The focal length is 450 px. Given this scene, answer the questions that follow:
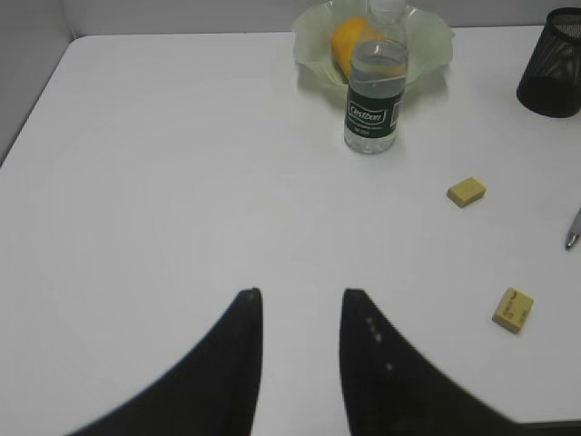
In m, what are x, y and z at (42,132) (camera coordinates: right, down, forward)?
(-0.294, -0.083, 0.533)

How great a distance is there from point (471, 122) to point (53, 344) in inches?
19.35

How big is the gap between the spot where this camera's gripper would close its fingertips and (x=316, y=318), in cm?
26.1

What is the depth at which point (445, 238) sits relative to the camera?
0.426 metres

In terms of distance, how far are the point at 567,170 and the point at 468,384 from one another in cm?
27.9

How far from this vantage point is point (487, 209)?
0.449 m

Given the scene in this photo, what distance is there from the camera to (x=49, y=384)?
339mm

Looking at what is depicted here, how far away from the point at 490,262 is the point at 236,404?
0.380 metres

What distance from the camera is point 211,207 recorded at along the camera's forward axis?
0.454 metres

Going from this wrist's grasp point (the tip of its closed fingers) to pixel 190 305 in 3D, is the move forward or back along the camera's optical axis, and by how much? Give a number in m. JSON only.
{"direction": "forward", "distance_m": 0.261}

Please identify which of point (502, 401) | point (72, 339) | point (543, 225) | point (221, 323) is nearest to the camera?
point (221, 323)

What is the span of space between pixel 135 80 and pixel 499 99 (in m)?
0.474

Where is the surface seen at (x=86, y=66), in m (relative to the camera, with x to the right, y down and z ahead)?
(-0.282, -0.187, 0.624)

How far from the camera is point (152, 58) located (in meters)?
0.637

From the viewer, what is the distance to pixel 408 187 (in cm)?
47.0

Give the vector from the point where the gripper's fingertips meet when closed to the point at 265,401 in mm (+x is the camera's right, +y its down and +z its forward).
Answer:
(-21, 115, 210)

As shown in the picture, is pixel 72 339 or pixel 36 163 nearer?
pixel 72 339

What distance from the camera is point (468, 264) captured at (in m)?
0.407

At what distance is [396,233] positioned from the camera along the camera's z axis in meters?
0.430

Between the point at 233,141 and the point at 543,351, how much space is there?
36.5cm

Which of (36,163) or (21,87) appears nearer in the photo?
(36,163)

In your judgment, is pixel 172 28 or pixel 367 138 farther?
pixel 172 28

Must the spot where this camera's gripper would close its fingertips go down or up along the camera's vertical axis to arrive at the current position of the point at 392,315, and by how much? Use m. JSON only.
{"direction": "down", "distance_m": 0.063}

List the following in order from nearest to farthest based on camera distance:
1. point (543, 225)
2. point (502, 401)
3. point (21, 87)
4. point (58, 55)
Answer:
point (502, 401), point (543, 225), point (21, 87), point (58, 55)

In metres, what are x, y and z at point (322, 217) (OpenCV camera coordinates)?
(0.032, 0.015, 0.443)

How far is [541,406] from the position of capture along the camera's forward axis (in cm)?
32.7

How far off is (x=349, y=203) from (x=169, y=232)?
18.2 cm
